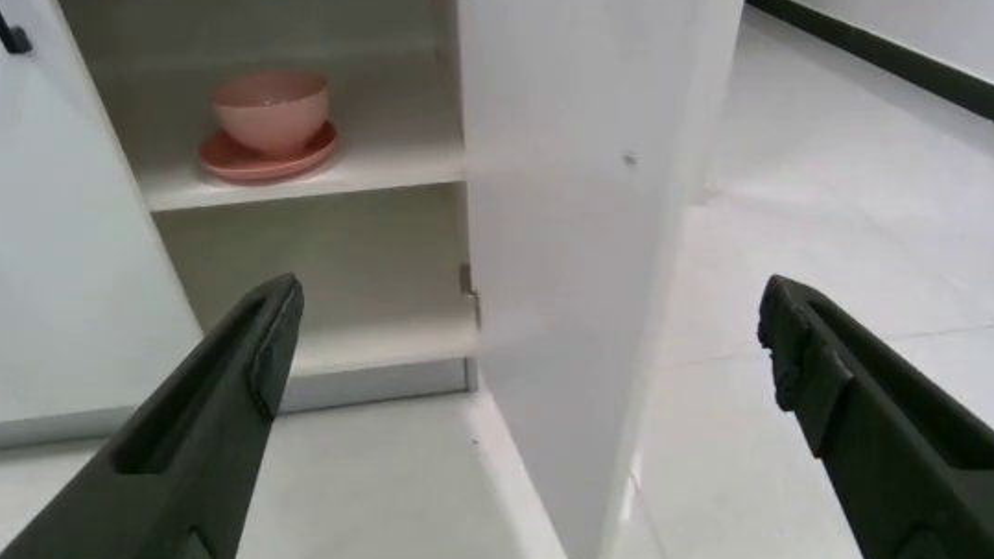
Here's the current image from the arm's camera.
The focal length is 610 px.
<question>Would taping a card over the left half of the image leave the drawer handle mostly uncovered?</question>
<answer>No</answer>
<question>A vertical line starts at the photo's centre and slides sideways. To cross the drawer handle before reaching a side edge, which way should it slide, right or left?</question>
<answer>Left</answer>
